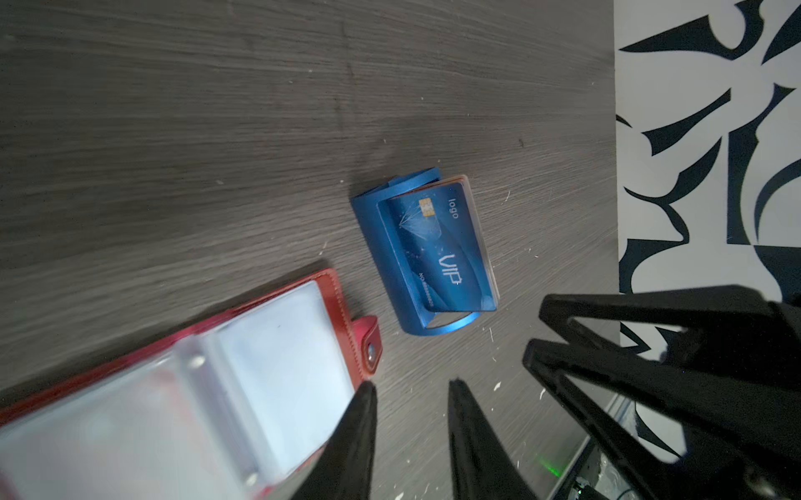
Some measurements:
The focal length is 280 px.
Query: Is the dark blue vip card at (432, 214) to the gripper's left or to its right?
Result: From what I can see, right.
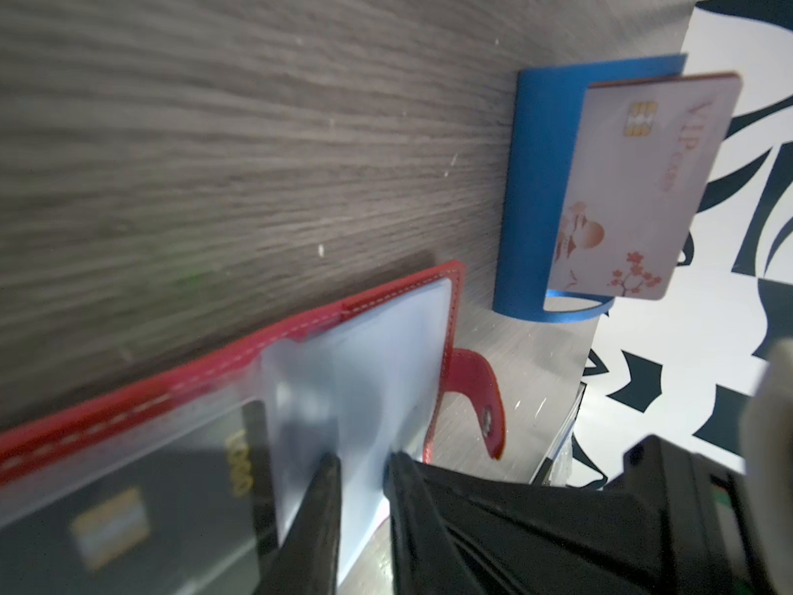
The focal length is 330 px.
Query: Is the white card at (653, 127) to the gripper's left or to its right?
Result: From what I can see, right.
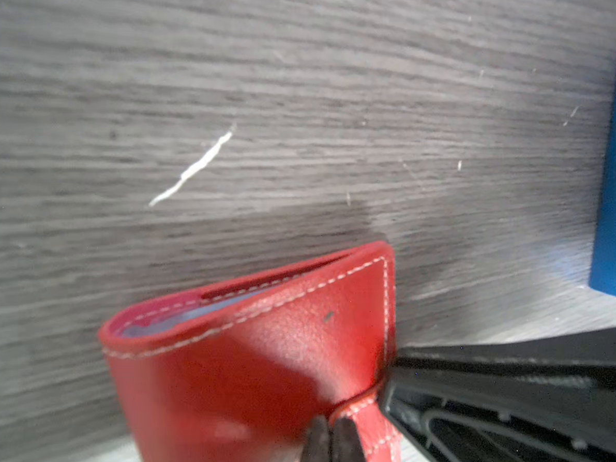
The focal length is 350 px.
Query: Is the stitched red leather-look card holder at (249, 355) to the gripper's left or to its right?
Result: From what I can see, left.
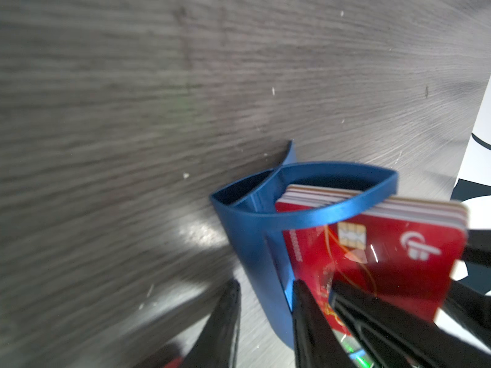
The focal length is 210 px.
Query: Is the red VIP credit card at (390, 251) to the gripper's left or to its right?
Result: From what I can see, right.
